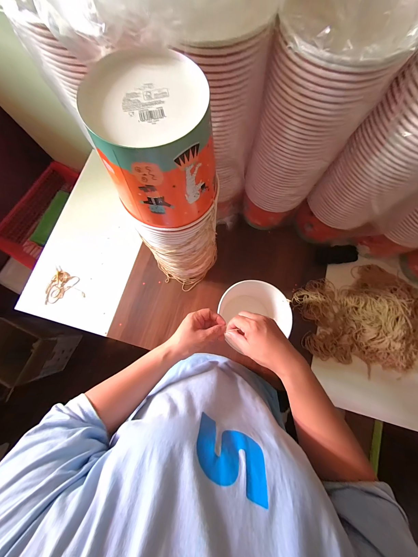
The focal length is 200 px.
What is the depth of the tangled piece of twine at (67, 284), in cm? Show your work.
Opposite edges: (45, 293), (85, 293)
Real span ≈ 11.6 cm
Apparent span = 85 - 45 = 40 px
Distance = focal length · real span / apparent span = 200 · 11.6 / 40 = 58.0 cm
